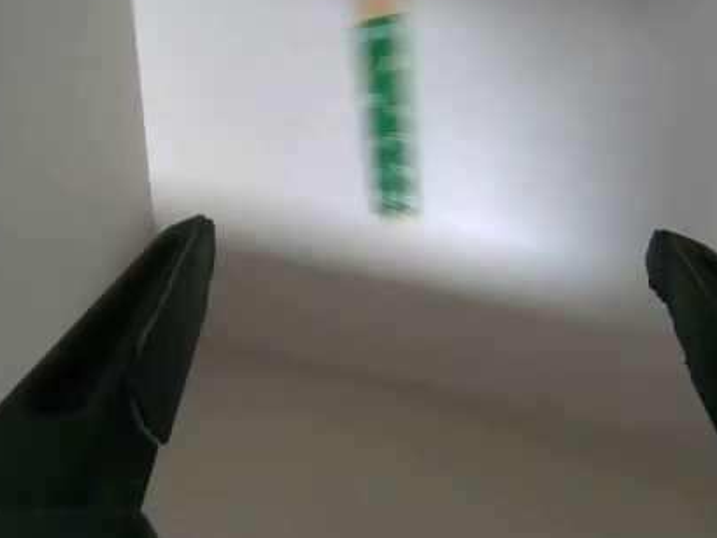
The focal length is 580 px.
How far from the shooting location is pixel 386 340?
0.284 m

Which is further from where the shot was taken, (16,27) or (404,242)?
(404,242)

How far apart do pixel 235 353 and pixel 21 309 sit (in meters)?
0.106

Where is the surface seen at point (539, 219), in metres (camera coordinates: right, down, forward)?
(0.077, -0.021, 0.240)

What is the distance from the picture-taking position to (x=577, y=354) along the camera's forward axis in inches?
10.31

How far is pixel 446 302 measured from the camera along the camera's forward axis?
0.881 feet

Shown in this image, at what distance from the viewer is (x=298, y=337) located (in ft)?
0.963

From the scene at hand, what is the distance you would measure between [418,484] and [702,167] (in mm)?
170

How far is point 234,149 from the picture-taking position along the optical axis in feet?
0.845

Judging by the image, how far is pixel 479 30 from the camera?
0.213 m

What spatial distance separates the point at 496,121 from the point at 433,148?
0.028m

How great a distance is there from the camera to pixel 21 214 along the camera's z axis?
202mm

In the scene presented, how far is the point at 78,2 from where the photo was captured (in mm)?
208

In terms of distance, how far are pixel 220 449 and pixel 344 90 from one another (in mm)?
159

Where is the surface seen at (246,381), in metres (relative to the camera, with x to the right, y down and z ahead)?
(-0.053, 0.054, 0.282)

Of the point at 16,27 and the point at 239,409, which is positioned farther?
the point at 239,409

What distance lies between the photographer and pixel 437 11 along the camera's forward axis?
0.699 ft

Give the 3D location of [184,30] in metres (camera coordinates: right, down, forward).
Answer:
(-0.070, -0.097, 0.236)

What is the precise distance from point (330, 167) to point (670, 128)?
138mm

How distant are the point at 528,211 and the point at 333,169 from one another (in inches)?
3.38
